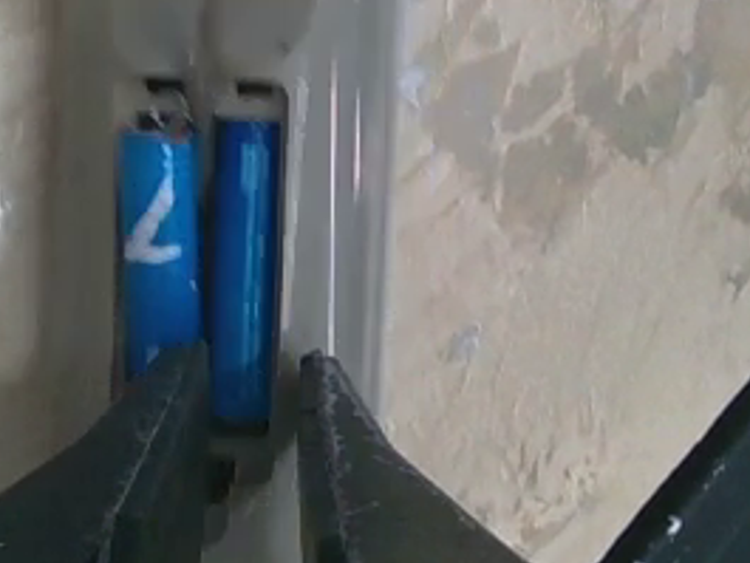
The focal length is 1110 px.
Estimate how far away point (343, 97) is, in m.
0.14
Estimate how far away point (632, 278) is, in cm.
25.0
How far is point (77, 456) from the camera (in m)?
0.10
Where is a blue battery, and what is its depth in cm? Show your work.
Pixel: (247, 140)
Edge pixels: (243, 103), (243, 425)
Size in pixels = 425 - 103 = 322 px
True size ≈ 4.2 cm
Depth = focal length × true size / size in pixels = 1110 × 4.2 / 322 = 14.5 cm
